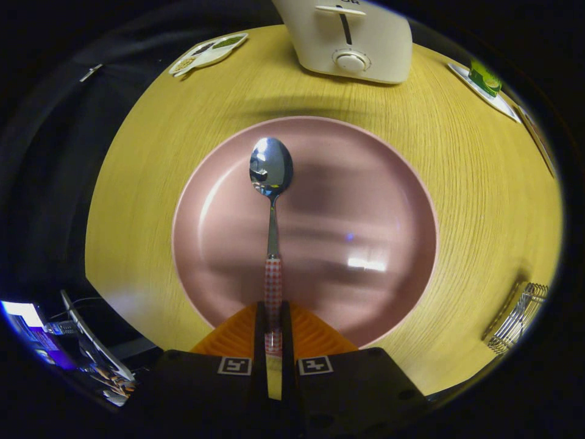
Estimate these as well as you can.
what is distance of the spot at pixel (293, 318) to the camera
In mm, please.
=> Estimated at 112 millimeters.
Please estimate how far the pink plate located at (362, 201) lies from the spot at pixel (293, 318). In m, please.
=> Straight line: 0.111 meters.
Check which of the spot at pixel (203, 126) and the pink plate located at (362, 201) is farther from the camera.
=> Farther: the spot at pixel (203, 126)
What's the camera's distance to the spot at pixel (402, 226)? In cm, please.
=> That's 14.1 centimeters.
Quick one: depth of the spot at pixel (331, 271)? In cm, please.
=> 15.1 centimeters, roughly.
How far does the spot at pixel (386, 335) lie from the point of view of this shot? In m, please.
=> 0.113 meters.
